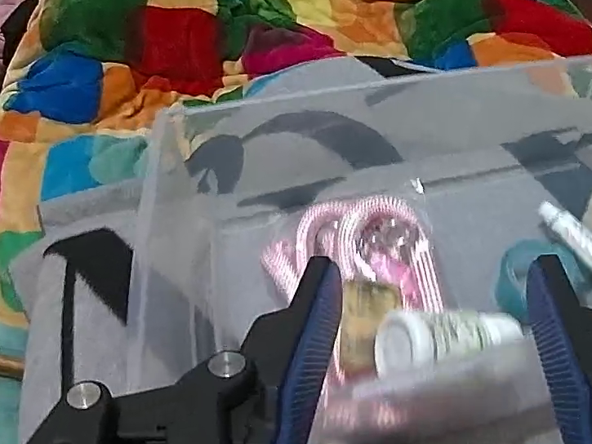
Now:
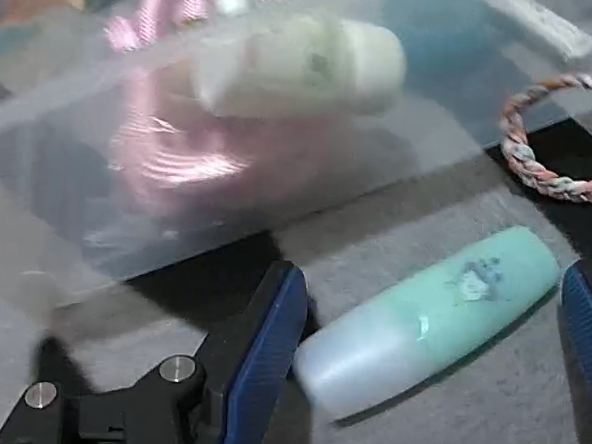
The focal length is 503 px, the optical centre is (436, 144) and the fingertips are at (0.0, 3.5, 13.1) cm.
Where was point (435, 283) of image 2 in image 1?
out of view
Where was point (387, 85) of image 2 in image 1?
[512, 369]
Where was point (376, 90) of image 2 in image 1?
[508, 378]
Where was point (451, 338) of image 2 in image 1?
out of view
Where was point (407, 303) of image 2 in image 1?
out of view
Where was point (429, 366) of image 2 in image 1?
out of view
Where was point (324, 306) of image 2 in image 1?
out of view
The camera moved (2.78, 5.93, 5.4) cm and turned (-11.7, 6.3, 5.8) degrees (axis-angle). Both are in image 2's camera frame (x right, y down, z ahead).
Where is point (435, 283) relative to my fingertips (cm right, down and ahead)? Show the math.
In image 1: out of view, so can't triangulate
Estimated depth ≈ 12.0 cm
Right of the camera = (x - centre x) × depth / focal length = (435 - 436) × 12.0 / 503 = 0.0 cm
Down from the camera = (y - centre y) × depth / focal length = (283 - 144) × 12.0 / 503 = 3.3 cm
Offset = (right, down, depth) - fingertips = (0.0, 3.3, 12.0) - (0.0, 3.5, 13.1) = (0.0, -0.2, -1.1) cm
Is that point where the fingertips would close? yes
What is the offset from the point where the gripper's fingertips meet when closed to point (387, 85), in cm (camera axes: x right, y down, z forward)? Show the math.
In image 1: (512, 369)
Lens distortion: too large to triangulate
Estimated depth ≈ 12.2 cm
Right of the camera = (x - centre x) × depth / focal length = (387 - 436) × 12.2 / 503 = -1.2 cm
Down from the camera = (y - centre y) × depth / focal length = (85 - 144) × 12.2 / 503 = -1.4 cm
Offset = (right, down, depth) - fingertips = (-1.2, -1.4, 12.2) - (0.0, 3.5, 13.1) = (-1.2, -4.9, -0.9) cm
Is that point where the fingertips would close? no
